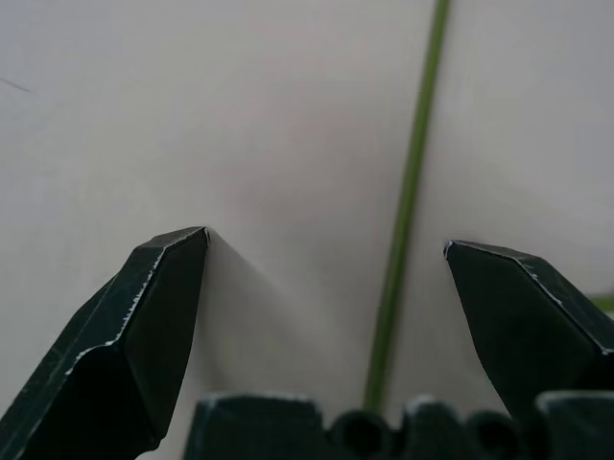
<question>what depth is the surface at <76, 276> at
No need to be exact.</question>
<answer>It's 10 cm away.</answer>
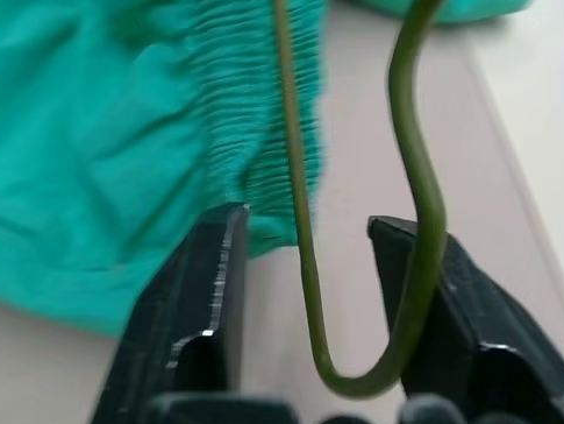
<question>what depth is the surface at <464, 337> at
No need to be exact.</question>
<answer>It's 6 cm away.</answer>
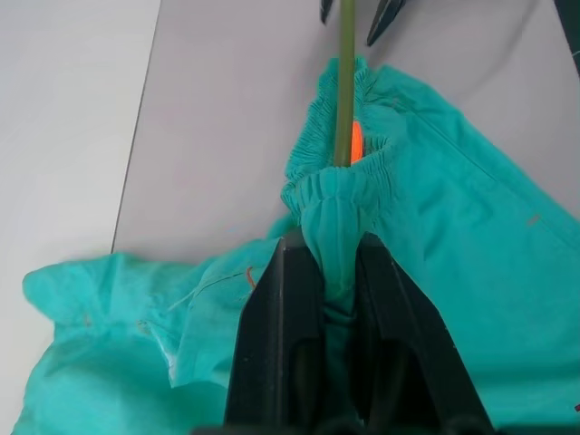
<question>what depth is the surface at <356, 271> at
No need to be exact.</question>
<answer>It's 7 cm away.</answer>
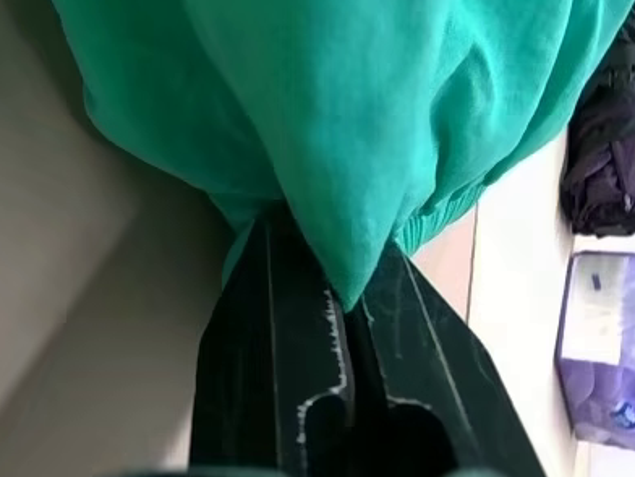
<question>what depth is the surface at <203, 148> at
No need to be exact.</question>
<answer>It's 7 cm away.</answer>
